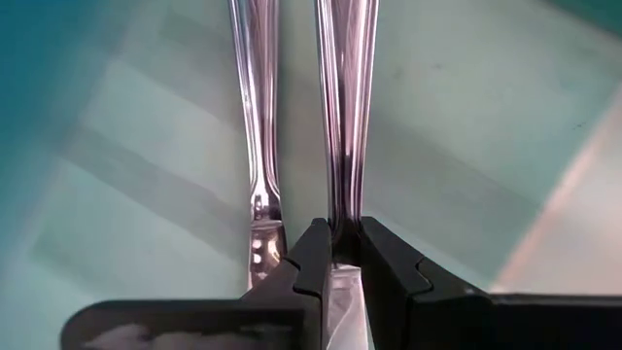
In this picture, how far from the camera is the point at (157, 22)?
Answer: 114 mm
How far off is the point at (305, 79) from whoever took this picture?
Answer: 113 mm
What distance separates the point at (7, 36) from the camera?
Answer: 117 mm
